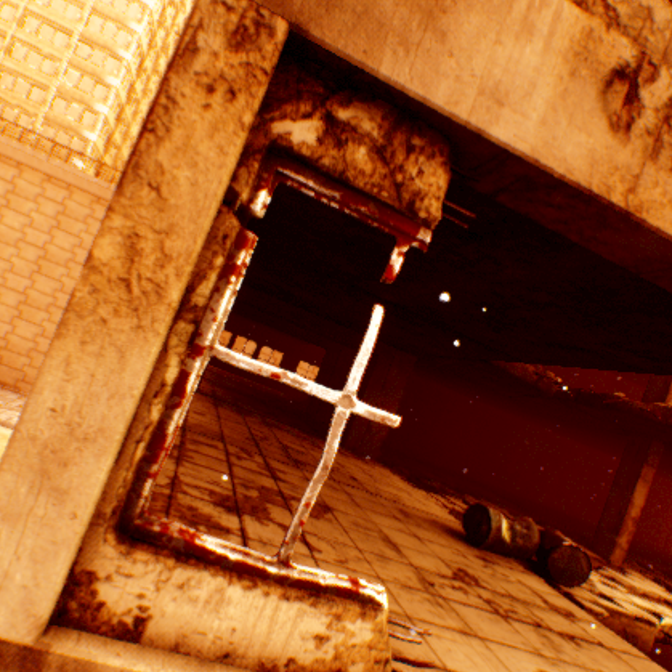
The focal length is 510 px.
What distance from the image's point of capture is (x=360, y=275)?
254 inches

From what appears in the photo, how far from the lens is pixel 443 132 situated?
2174 mm

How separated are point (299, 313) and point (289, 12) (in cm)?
1012

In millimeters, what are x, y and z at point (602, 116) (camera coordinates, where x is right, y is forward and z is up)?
(1121, 2229, 923)

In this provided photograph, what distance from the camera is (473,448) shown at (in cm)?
1866

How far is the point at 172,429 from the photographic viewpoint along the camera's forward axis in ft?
6.45

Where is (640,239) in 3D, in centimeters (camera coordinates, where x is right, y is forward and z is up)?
(141, 242, 44)

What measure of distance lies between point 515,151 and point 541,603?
180 inches

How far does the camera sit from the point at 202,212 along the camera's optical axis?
5.96 ft

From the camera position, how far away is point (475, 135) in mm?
2111

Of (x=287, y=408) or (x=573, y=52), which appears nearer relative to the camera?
(x=573, y=52)

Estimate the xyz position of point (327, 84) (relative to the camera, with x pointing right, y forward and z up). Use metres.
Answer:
(-0.04, 2.08, 1.00)

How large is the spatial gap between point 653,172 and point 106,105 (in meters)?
59.8

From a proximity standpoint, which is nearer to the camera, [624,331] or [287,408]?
[624,331]

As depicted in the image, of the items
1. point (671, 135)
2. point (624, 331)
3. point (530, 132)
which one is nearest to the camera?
point (530, 132)

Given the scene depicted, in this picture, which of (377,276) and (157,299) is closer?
(157,299)

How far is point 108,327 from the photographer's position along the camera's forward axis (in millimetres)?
1736

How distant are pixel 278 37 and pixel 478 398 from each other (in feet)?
54.4

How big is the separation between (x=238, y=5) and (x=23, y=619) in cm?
224

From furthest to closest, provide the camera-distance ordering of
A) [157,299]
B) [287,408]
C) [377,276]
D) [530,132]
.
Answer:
[287,408], [377,276], [530,132], [157,299]

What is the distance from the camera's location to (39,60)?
50.6 m

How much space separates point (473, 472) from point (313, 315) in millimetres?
10217

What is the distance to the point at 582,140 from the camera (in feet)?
7.24
